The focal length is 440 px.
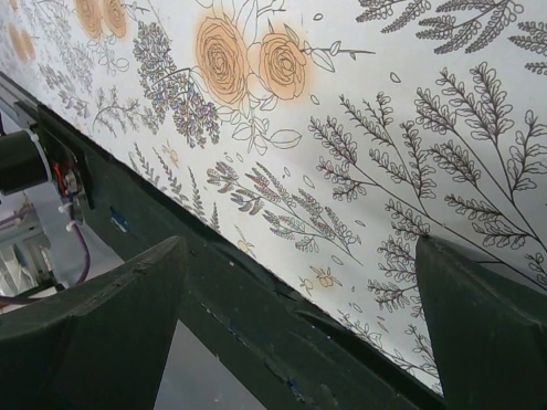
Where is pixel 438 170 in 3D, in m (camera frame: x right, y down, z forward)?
(0.052, -0.011, 0.133)

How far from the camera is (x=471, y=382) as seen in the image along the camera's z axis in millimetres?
98

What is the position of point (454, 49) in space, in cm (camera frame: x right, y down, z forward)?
(4.9, -4.3, 11.3)

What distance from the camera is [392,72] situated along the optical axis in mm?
131

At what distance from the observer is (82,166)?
43.9 centimetres

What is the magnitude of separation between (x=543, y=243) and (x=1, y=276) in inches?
47.80

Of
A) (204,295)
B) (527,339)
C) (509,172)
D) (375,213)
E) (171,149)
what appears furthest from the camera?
(204,295)

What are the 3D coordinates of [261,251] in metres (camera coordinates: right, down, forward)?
(-0.006, 0.025, 0.237)

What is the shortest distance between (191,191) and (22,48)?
0.980ft

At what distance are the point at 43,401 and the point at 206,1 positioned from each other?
0.551 feet

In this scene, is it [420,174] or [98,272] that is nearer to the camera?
[420,174]

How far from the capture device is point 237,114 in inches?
8.04

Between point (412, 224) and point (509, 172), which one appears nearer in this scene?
point (509, 172)

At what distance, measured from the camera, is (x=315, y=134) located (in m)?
0.169

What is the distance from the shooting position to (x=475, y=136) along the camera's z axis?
11.9 cm

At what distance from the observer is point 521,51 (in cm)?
10.1

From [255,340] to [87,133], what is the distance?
0.768ft

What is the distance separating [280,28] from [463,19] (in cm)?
7.3

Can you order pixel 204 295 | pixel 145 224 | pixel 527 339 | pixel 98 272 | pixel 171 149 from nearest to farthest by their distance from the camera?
pixel 527 339 → pixel 171 149 → pixel 204 295 → pixel 145 224 → pixel 98 272

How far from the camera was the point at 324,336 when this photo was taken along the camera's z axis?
0.231 metres

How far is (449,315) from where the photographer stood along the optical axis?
0.113 meters

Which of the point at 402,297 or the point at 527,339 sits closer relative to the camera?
the point at 527,339

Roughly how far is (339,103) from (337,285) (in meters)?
0.085
